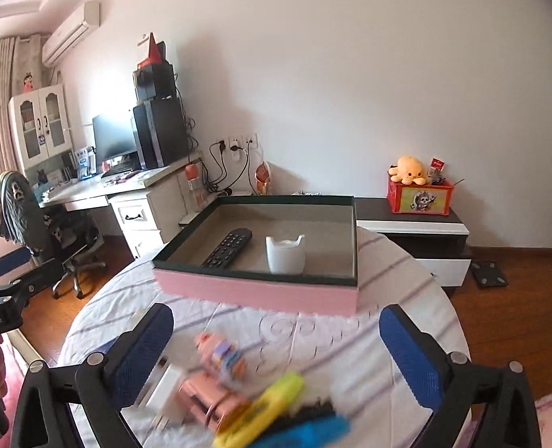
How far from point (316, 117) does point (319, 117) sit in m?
0.016

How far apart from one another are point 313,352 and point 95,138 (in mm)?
1950

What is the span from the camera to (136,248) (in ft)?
3.969

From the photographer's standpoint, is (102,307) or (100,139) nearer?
(102,307)

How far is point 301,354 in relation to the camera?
9.16 inches

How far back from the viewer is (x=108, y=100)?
141.3 cm

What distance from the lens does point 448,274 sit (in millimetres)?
1016

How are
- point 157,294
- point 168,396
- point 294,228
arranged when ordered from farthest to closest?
point 294,228 > point 157,294 > point 168,396

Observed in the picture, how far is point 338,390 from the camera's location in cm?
18.7

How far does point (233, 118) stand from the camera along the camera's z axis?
4.318 feet

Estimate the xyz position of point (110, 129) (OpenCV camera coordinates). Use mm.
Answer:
(-1136, -672, 1335)

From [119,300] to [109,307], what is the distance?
2.2 cm

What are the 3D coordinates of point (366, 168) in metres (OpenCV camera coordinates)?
(0.500, -0.311, 1.281)

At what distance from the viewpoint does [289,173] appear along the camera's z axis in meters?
1.401

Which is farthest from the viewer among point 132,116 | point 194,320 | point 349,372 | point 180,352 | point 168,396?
point 132,116

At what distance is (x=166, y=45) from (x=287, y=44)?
77.6cm

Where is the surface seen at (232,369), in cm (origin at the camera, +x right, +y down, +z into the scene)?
(-4.0, 13.2, 19.5)

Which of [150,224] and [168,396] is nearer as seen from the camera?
[168,396]

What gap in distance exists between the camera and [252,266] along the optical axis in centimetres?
37.5

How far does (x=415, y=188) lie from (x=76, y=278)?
7.687ft

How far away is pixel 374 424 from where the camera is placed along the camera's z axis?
147mm

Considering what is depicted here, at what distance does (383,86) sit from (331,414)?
135.3 centimetres

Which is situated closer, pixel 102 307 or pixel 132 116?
pixel 102 307
